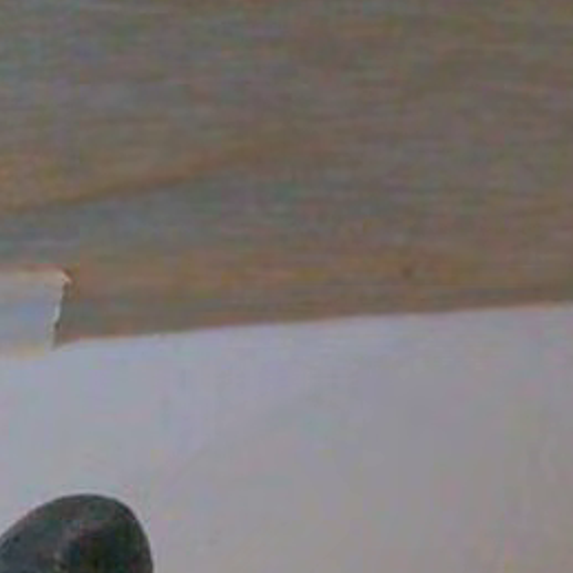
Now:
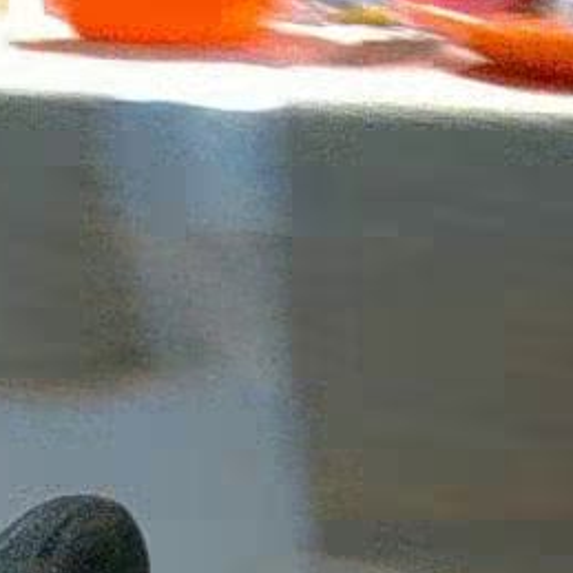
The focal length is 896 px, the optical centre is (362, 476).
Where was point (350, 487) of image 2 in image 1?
out of view
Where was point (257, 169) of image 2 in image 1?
out of view
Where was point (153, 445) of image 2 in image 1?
out of view
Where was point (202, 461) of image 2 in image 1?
out of view
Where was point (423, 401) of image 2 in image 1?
out of view
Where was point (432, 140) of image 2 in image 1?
out of view
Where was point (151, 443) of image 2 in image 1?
out of view
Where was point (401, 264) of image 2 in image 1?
out of view
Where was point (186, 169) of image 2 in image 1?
out of view
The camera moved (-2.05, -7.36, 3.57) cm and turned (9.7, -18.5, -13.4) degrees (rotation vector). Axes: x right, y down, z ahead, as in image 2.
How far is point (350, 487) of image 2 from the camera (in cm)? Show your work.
Match in image 1: out of view, so can't triangulate
Depth by eye ≈ 29.6 cm
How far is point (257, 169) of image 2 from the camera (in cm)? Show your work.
Match in image 1: out of view, so can't triangulate
Depth by eye ≈ 24.3 cm
